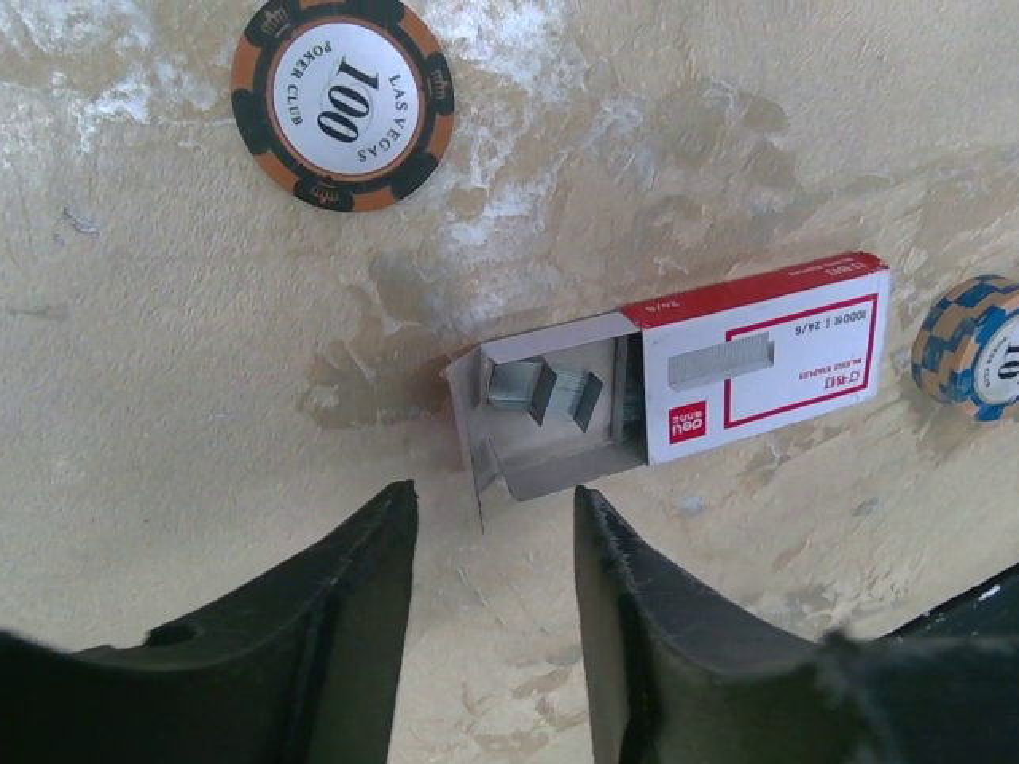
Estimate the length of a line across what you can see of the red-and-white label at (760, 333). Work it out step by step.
Real span ≈ 3.9 cm
Edge pixels: (747, 279), (783, 424)
Apparent span = √((783 − 747)² + (424 − 279)²) = 149 px
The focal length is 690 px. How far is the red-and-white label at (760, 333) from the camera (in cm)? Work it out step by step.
Depth = focal length × real span ÷ apparent span = 690 × 3.9 ÷ 149 = 18.1 cm
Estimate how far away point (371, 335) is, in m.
0.148
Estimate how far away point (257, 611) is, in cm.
8.1
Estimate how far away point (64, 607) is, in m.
0.153
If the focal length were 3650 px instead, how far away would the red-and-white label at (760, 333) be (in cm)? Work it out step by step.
Depth = focal length × real span ÷ apparent span = 3650 × 3.9 ÷ 149 = 95.5 cm
